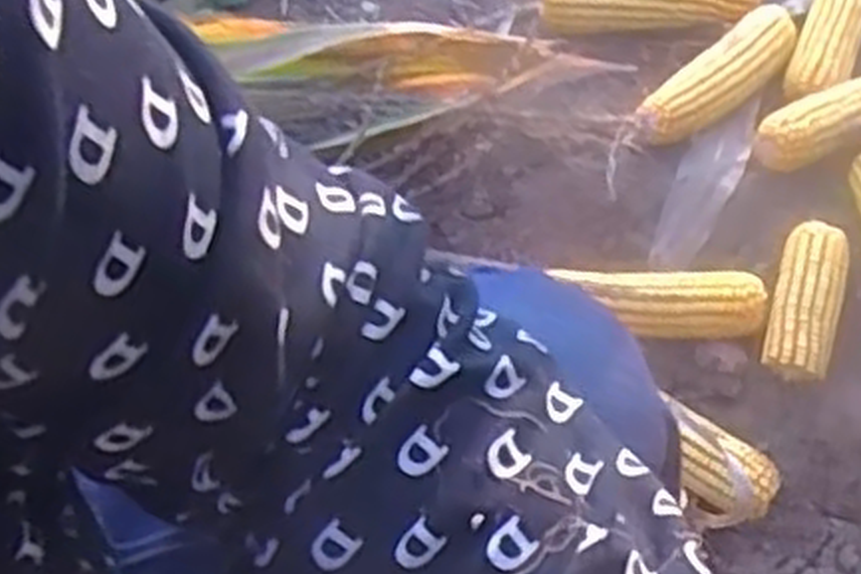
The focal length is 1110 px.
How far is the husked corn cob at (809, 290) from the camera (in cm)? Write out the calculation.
Edges: (824, 222), (790, 378)
Physical size ~ 13.0 cm
Size in pixels = sqrt((824 - 790)**2 + (378 - 222)**2) = 160 px
Depth = focal length * physical size / size in pixels = 1110 * 13.0 / 160 = 90.2 cm
